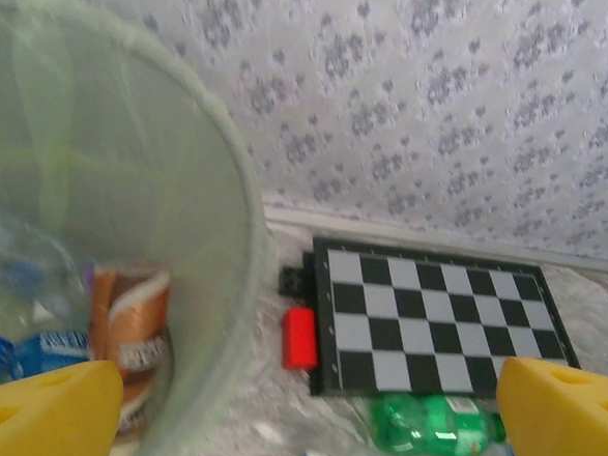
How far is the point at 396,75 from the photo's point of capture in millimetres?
408

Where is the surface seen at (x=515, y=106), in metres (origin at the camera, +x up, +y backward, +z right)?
(0.134, -0.447, 0.234)

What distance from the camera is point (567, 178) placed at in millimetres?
555

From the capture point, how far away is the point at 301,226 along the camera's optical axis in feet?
1.831

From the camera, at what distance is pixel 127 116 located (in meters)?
0.244

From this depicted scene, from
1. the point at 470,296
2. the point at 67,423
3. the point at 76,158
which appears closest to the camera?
the point at 67,423

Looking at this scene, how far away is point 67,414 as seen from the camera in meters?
0.074

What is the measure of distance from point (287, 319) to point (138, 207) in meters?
0.213

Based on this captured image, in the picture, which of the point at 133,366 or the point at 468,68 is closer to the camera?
the point at 133,366

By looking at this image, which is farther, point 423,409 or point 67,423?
point 423,409

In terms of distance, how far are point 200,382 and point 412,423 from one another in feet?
1.054

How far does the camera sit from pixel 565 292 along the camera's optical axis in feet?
2.128

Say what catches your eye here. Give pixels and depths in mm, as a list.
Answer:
- orange-brown bottle (133, 322): 306 mm

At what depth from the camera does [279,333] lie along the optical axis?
0.459 metres

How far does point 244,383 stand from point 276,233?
7.59 inches

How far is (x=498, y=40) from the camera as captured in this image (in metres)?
0.381

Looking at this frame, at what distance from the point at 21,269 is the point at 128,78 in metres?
0.210

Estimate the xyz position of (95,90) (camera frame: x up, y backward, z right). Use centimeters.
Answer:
(8.1, -23.8, -12.3)
